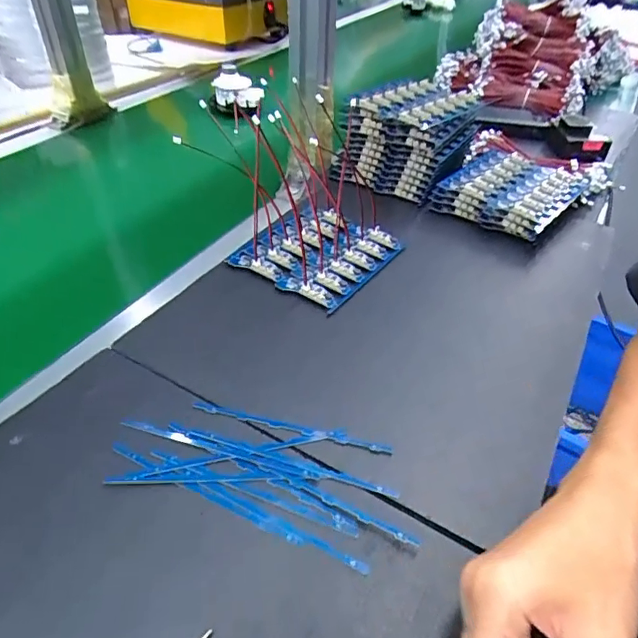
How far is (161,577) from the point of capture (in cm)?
31.2

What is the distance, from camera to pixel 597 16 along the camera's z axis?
1.464 meters

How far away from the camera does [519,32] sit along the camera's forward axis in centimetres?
93.1

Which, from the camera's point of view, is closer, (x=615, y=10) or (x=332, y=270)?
(x=332, y=270)

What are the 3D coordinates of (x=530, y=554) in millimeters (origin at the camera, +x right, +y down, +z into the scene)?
(103, 115, 244)

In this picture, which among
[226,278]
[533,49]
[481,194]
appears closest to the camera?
[226,278]

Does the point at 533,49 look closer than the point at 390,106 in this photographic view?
No

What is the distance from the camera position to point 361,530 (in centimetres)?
32.9

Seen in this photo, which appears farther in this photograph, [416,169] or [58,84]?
[58,84]

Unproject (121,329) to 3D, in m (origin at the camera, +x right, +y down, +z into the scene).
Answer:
(-0.181, 0.010, 0.458)

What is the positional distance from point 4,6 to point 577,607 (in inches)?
42.37

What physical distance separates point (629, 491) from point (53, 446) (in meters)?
0.378

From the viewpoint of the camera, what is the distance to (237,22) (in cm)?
101.0

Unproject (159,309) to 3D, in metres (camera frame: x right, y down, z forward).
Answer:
(-0.154, -0.009, 0.483)

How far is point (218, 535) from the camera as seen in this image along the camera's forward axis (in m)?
0.327

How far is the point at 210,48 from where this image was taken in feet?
3.849

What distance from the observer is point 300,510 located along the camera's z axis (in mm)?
337

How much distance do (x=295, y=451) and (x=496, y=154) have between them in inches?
21.21

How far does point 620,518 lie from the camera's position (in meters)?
0.250

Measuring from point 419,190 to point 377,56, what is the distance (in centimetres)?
130.5

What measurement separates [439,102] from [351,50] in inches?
41.02

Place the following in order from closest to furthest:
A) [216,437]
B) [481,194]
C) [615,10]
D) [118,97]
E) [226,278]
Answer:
[216,437], [226,278], [481,194], [118,97], [615,10]

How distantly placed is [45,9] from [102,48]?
98mm
